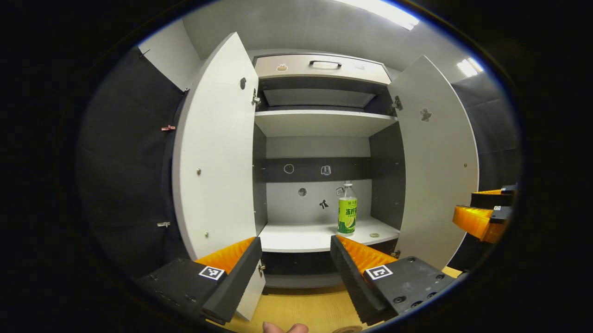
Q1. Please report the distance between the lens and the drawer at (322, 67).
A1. 40.2 cm

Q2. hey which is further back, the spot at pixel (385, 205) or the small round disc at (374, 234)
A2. The spot at pixel (385, 205)

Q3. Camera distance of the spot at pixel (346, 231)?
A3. 44.0 cm

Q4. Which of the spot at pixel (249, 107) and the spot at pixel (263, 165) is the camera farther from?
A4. The spot at pixel (263, 165)

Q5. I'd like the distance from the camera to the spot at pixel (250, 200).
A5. 35.3 cm

